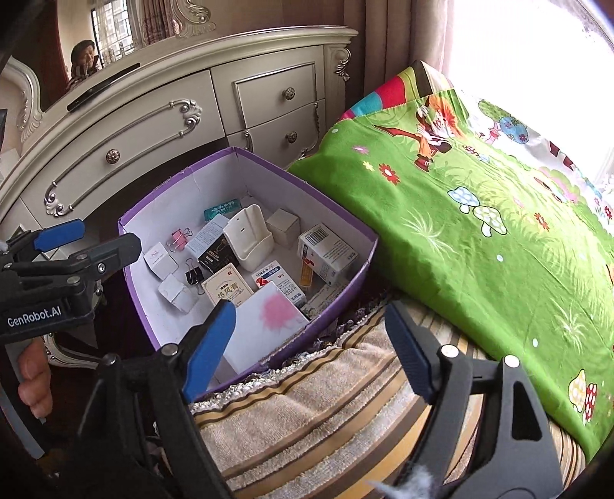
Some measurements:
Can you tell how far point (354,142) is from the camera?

30.9 centimetres.

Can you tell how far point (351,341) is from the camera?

17.2 centimetres.

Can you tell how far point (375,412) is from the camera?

10.0 centimetres.

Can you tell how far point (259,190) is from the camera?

40.6 centimetres.

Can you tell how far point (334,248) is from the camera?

28.4 centimetres.

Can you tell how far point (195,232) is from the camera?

40.1 centimetres.

